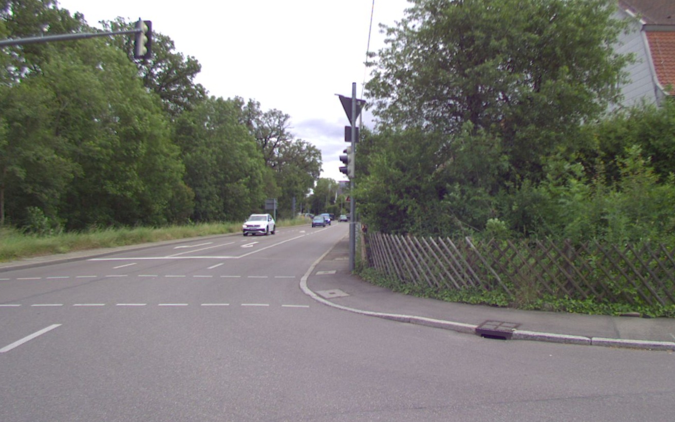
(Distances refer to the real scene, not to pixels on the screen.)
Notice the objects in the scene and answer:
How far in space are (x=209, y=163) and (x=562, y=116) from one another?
140 ft

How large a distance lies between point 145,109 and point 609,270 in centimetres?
3718

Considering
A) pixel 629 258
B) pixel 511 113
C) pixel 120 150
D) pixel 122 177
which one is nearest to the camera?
pixel 629 258

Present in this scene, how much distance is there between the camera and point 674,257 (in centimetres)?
741

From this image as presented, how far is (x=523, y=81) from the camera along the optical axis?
10255 mm

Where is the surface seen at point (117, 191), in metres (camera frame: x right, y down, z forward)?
(-14.39, -1.23, 33.88)

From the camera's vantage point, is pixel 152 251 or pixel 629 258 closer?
pixel 629 258

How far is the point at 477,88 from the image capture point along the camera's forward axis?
10.6 m

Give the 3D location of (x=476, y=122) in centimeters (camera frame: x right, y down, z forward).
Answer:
(328, -203, 1189)

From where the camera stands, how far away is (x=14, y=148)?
24.2 m

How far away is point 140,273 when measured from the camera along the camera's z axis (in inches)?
548

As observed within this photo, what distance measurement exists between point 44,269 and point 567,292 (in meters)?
14.6

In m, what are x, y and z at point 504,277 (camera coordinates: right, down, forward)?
(2.94, 1.14, 8.96)

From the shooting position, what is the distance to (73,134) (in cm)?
3055

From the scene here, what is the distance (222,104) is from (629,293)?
166 ft

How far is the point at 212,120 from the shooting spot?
52.8 metres

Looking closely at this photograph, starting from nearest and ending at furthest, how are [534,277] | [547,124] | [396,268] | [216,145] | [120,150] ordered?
[534,277] < [396,268] < [547,124] < [120,150] < [216,145]

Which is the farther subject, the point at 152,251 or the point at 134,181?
the point at 134,181

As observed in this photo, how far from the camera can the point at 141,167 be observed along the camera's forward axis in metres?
35.4

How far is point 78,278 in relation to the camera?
1278 centimetres

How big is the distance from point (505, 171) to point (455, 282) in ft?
11.8

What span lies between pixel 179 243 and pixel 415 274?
69.8 feet
